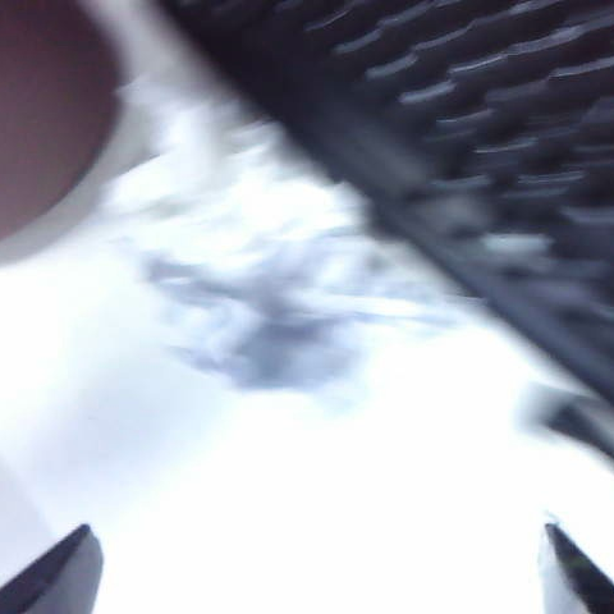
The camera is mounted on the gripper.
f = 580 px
**Question:** To get my fingers lined up with the keyboard at pixel (557,168), which way and how far do I move sideways?
(A) 0.068 meters to the right (B) 0.068 meters to the left
**Answer:** (A)

**Question:** Along the viewing direction, how far away is the keyboard at pixel (557,168)?
(A) 0.099 meters (B) 0.380 meters (C) 0.194 meters
**Answer:** (C)

